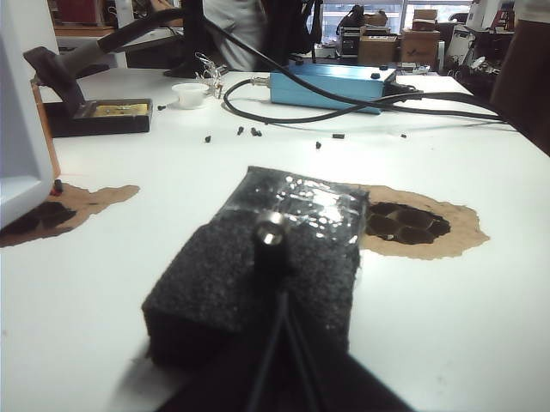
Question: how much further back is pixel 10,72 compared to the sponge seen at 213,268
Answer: 2.6 inches

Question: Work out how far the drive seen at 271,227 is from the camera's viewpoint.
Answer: 5.6 inches

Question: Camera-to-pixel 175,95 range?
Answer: 20.9 inches

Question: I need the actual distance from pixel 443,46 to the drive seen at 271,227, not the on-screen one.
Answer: 220.2 inches

